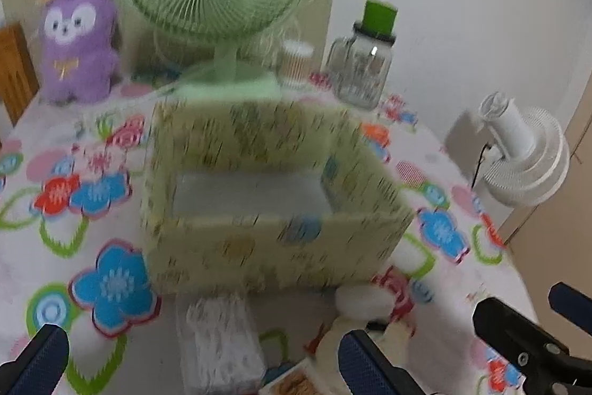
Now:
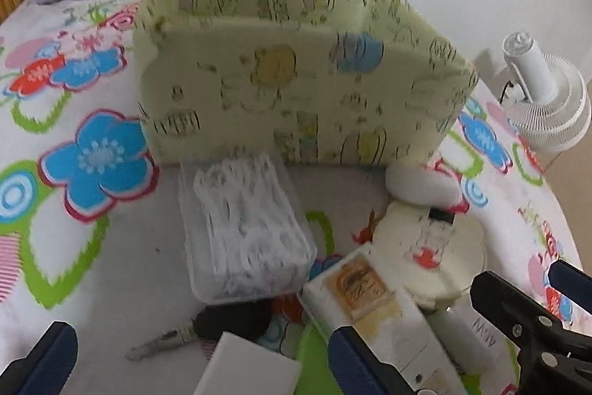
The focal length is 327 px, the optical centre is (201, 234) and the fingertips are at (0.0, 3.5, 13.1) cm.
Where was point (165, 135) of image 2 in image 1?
[165, 282]
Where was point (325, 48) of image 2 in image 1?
[275, 234]
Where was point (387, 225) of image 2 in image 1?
[330, 338]
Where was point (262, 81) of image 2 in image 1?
[231, 255]
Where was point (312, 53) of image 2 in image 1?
[266, 237]
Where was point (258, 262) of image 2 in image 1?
[227, 377]
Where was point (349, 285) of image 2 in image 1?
[288, 390]
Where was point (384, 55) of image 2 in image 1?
[322, 229]
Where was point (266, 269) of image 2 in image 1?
[232, 381]
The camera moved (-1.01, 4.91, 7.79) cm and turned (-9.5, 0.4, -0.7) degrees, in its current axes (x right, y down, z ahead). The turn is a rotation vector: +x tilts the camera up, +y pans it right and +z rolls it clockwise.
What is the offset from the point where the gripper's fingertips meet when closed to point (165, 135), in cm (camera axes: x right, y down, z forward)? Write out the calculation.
In image 1: (165, 282)
Lens distortion: small
Without the rotation = (165, 282) rotated by (9.5, -0.4, 0.7) degrees = (163, 227)
Shift in y = 227 - 135 = 92 px
Pixels from centre = 227 - 234 = -7 px
Depth = (focal length · move down - pixels from centre · move ahead) / shift = (327 · 4.91 - (-7) · 7.79) / 92 = (1605.57 - (-54.53)) / 92 = 1660.1 / 92 = 18.0 cm
Right of the camera ≈ -2.1 cm
Down from the camera ≈ -5.6 cm
From the fingertips = (right, down, depth) - fingertips = (-2.1, -5.6, 18.0) - (0.0, 3.5, 13.1) = (-2.1, -9.1, 4.9) cm
Would the fingertips close on that exact spot? no
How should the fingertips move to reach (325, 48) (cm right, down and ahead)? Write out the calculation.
In image 1: (275, 234)
Lens distortion: too large to triangulate
Depth ≈ 11.9 cm
Right of the camera ≈ 5.4 cm
Down from the camera ≈ -8.1 cm
From the fingertips = (right, down, depth) - fingertips = (5.4, -8.1, 11.9) - (0.0, 3.5, 13.1) = (5.4, -11.6, -1.2) cm
Would the fingertips close on that exact spot? no
